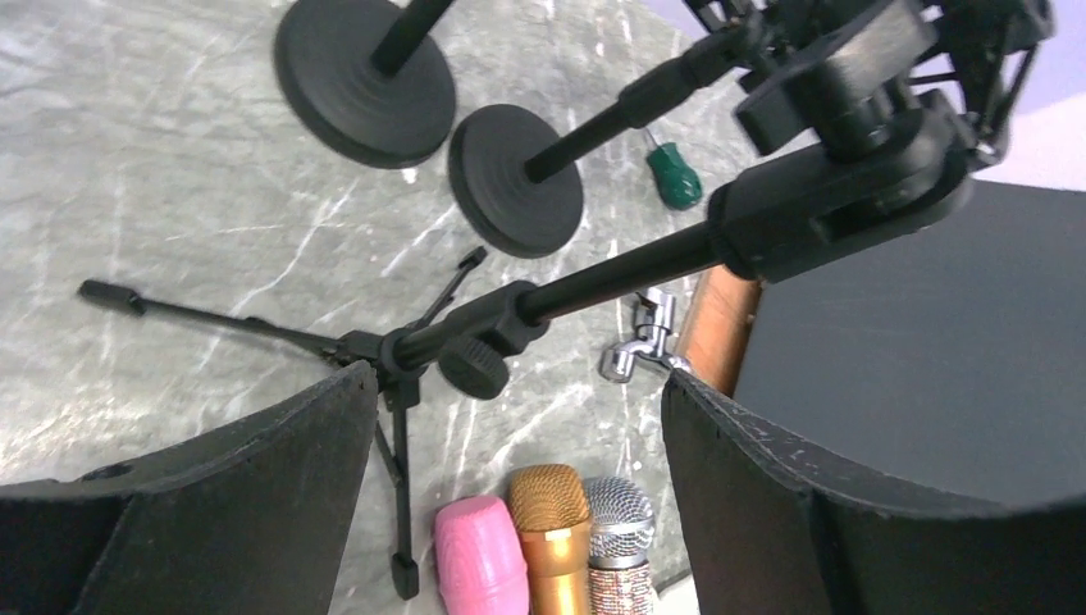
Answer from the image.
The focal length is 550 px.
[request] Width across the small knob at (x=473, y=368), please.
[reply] 21 mm.
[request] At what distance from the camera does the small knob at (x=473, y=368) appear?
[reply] 159 mm.
